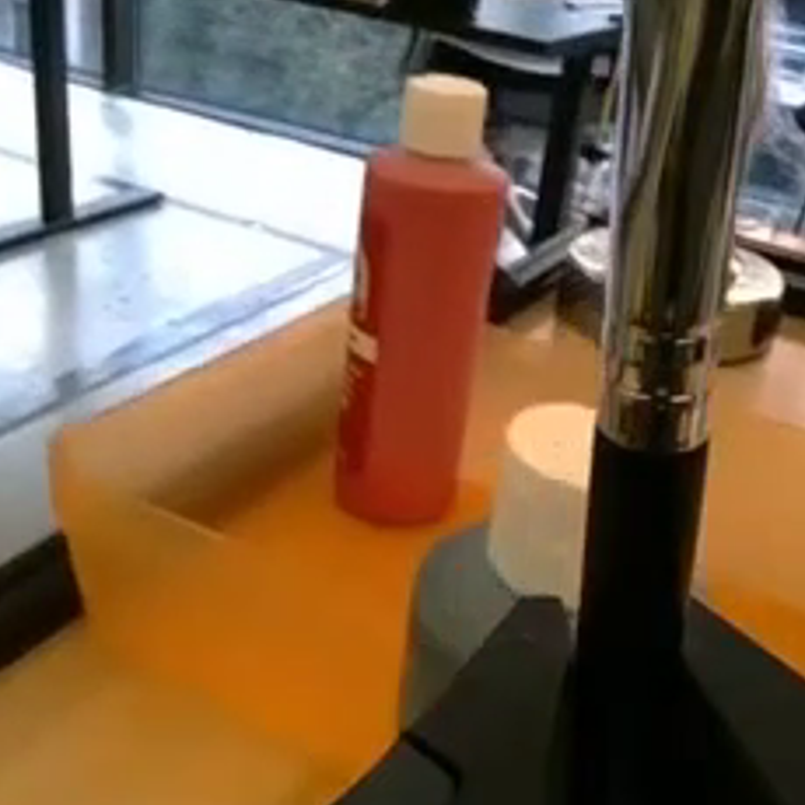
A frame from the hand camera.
Question: If this image were shown on a transparent display and viewed from its back, is the grey bottle at pixel [551, 491] to the right or left of the red-bodied squeeze bottle at pixel [418, 334]?
Answer: Left.

Question: A robot computes the horizontal offset from the grey bottle at pixel [551, 491] to the red-bodied squeeze bottle at pixel [418, 334] in image pixels, with x increasing rightward. Is that offset negative or positive?
Answer: Negative.

Question: In an upside-down mirrored copy of this picture, flipped only top to bottom, which half holds the part of the translucent orange tray at pixel [152, 523]: right or left?
Answer: Left.

Question: After a left-right mirror of this image, would the part of the translucent orange tray at pixel [152, 523] sit in the right or left half?
Answer: Right.

Question: Does the red-bodied squeeze bottle at pixel [418, 334] fail to be nearer the camera than the grey bottle at pixel [551, 491]?
Answer: Yes.

